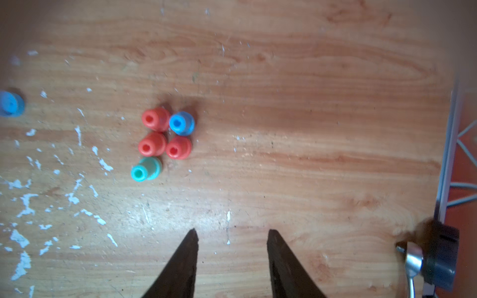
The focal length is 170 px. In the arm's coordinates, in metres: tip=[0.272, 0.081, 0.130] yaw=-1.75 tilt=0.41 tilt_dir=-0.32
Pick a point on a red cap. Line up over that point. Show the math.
Red cap: pixel (151, 147)
Where the gripper would land: (229, 181)
Gap right in the picture ~ -0.080 m
Gap up in the picture ~ 0.044 m
Picture right, in the arm's axes = (cos(yaw), sin(yaw)) = (cos(-1.75), sin(-1.75)) = (-0.178, -0.984)
Picture up, in the arm's axes = (-sin(yaw), cos(yaw)) = (0.984, -0.178)
Move = gap right * picture right + gap up * picture up = -0.080 * (-0.178, -0.984) + 0.044 * (0.984, -0.178) = (0.058, 0.071) m
New position = tip + move = (0.272, 0.081) + (0.058, 0.071) = (0.330, 0.152) m
Distance to move = sqrt(0.058**2 + 0.071**2) = 0.092 m
Lined up to begin with (within 0.02 m)? 0.092 >= 0.02, so no
